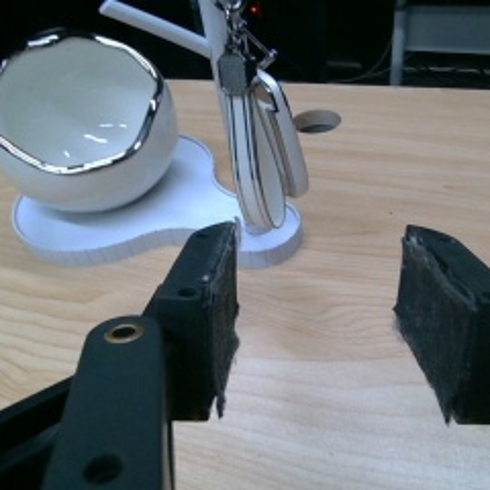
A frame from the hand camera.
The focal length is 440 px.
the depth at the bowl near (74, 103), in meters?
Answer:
0.353 m.
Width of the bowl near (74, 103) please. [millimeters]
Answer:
127 mm.
